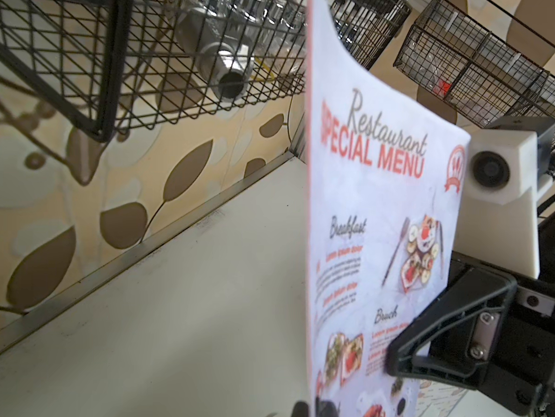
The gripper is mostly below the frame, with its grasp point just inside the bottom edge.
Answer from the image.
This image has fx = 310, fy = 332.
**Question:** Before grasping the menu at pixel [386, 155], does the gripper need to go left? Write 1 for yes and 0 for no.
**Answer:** 0

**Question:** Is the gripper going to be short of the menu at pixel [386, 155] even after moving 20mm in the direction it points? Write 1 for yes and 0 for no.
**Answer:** 1

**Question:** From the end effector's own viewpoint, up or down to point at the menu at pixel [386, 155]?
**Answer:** up

